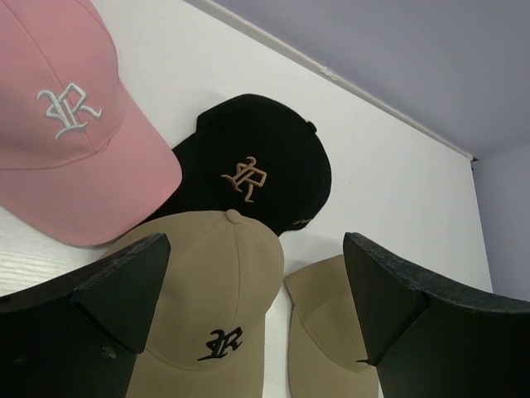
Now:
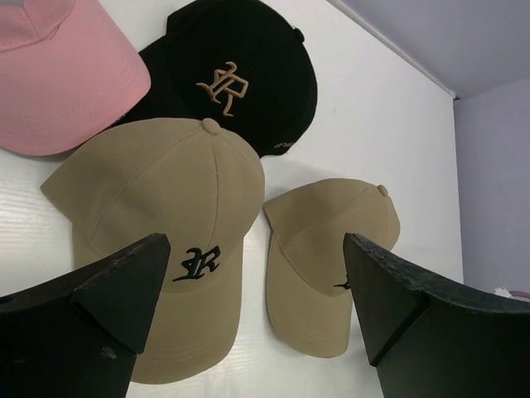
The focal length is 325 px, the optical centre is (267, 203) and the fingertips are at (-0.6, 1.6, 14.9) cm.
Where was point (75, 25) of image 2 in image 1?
[123, 137]
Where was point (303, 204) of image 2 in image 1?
[321, 279]
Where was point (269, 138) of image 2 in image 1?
[287, 218]
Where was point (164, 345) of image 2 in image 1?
out of view
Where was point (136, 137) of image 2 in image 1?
[168, 231]
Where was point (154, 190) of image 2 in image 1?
[183, 278]
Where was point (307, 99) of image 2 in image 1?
[321, 182]
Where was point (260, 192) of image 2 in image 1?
[279, 272]
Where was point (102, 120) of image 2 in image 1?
[139, 214]
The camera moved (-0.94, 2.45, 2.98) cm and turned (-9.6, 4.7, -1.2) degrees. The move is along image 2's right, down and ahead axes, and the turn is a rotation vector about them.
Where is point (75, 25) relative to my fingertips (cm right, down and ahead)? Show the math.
Same point in image 1: (123, 137)
Lens distortion: small
Without the rotation = (123, 137) rotated by (9.6, -4.7, 1.2) degrees = (83, 70)
Shift in y = 70 − 25 = 45 px
Pixels from centre = 70 − 203 = -133 px
Depth = (focal length × move down − pixels from centre × move ahead) ÷ shift = (325 × 2.45 − (-133) × 2.98) ÷ 45 = (796.25 − (-396.34)) ÷ 45 = 1192.59 ÷ 45 = 26.5 cm
Right of the camera ≈ -15.9 cm
Down from the camera ≈ -14.8 cm
Offset = (right, down, depth) − fingertips = (-15.9, -14.8, 26.5) − (-0.6, 1.6, 14.9) = (-15.3, -16.4, 11.6) cm
Is that point where the fingertips would close? no
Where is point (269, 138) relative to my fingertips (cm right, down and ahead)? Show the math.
Same point in image 1: (287, 218)
Lens distortion: small
Without the rotation = (287, 218) rotated by (9.6, -4.7, 1.2) degrees = (261, 163)
Shift in y = 163 − 138 = 25 px
Pixels from centre = 163 − 203 = -40 px
Depth = (focal length × move down − pixels from centre × move ahead) ÷ shift = (325 × 2.45 − (-40) × 2.98) ÷ 25 = (796.25 − (-119.2)) ÷ 25 = 915.45 ÷ 25 = 36.6 cm
Right of the camera = (x − centre x) × depth ÷ focal length = (269 − 267) × 36.6 ÷ 325 = 0.2 cm
Down from the camera = (y − centre y) × depth ÷ focal length = (138 − 203) × 36.6 ÷ 325 = -7.3 cm
Offset = (right, down, depth) − fingertips = (0.2, -7.3, 36.6) − (-0.6, 1.6, 14.9) = (0.8, -8.9, 21.7) cm
Is that point where the fingertips would close? no
